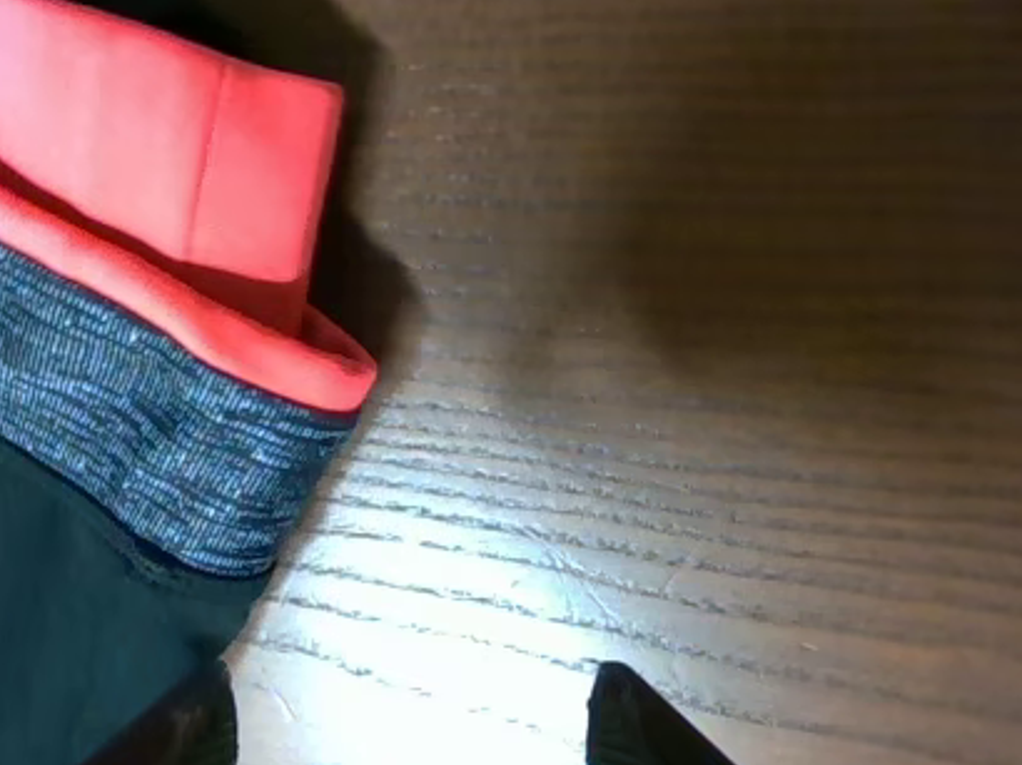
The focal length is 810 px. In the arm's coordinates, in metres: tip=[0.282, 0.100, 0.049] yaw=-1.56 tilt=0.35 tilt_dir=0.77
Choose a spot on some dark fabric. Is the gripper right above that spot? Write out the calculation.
Dark fabric: pixel (198, 454)
Going straight down, the gripper lands at: (493, 559)
Gap right in the picture ≈ -0.043 m
Gap up in the picture ≈ 0.024 m
Picture right, in the arm's axes = (cos(yaw), sin(yaw)) = (cos(-1.56), sin(-1.56)) = (0.011, -1.000)
Picture up, in the arm's axes = (-sin(yaw), cos(yaw)) = (1.000, 0.011)
Move = gap right × picture right + gap up × picture up = -0.043 × (0.011, -1.000) + 0.024 × (1.000, 0.011) = (0.024, 0.043) m
Goal = tip + move = (0.282, 0.100) + (0.024, 0.043) = (0.306, 0.143) m
Distance to move = √(0.024² + 0.043²) = 0.049 m
Lined up (within 0.02 m)? 0.049 ≥ 0.02, so no
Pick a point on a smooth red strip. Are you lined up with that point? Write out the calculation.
Smooth red strip: pixel (118, 148)
Going straight down, the gripper lands at: (493, 559)
Gap right in the picture ≈ -0.052 m
Gap up in the picture ≈ 0.071 m
Picture right, in the arm's axes = (cos(yaw), sin(yaw)) = (cos(-1.56), sin(-1.56)) = (0.011, -1.000)
Picture up, in the arm's axes = (-sin(yaw), cos(yaw)) = (1.000, 0.011)
Move = gap right × picture right + gap up × picture up = -0.052 × (0.011, -1.000) + 0.071 × (1.000, 0.011) = (0.070, 0.053) m
Goal = tip + move = (0.282, 0.100) + (0.070, 0.053) = (0.352, 0.153) m
Distance to move = √(0.070² + 0.053²) = 0.088 m
Lined up (within 0.02 m)? 0.088 ≥ 0.02, so no
